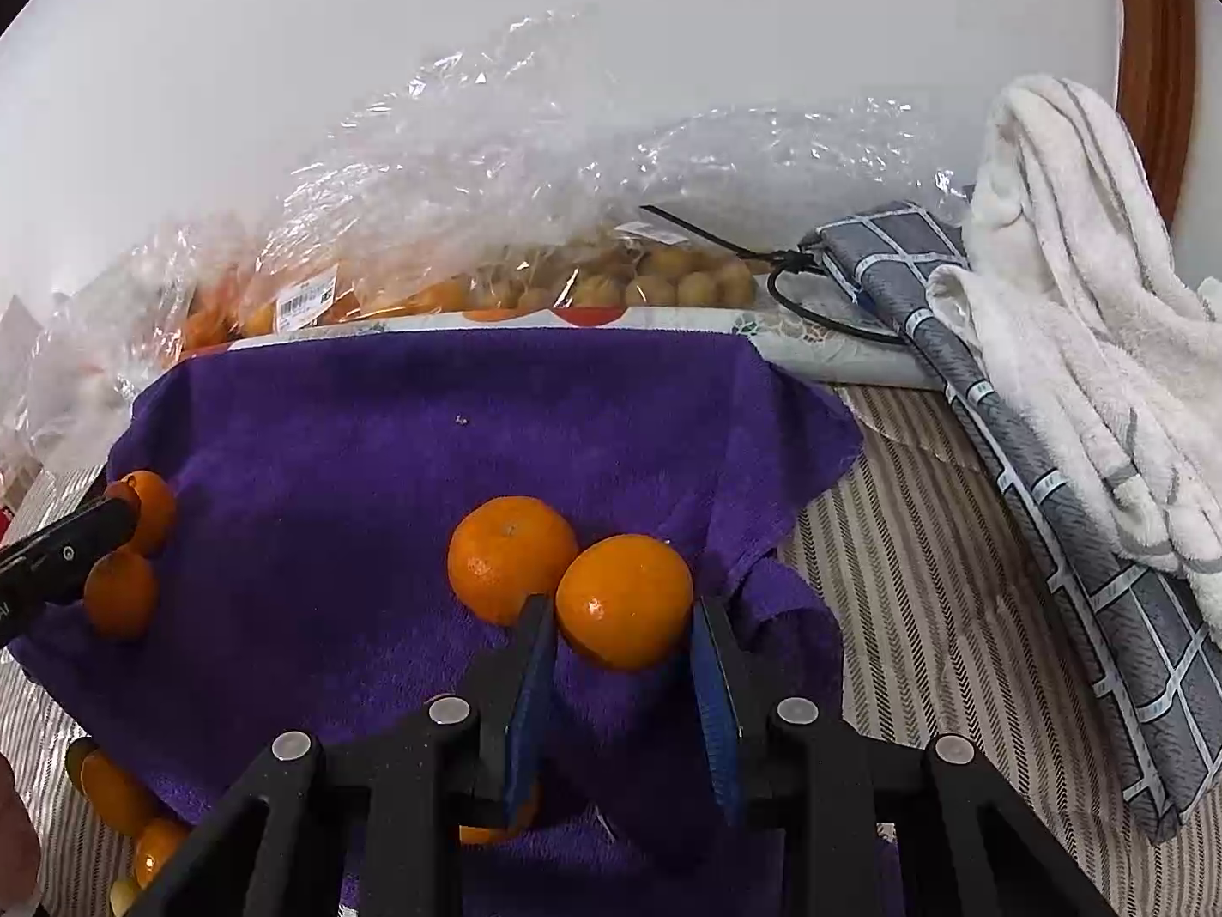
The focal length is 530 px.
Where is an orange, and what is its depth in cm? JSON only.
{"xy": [624, 601], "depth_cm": 11.0}
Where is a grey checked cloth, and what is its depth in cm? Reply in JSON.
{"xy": [1018, 439], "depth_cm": 14.6}
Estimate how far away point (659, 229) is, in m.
0.273
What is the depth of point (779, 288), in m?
0.258
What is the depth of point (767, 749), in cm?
7.2
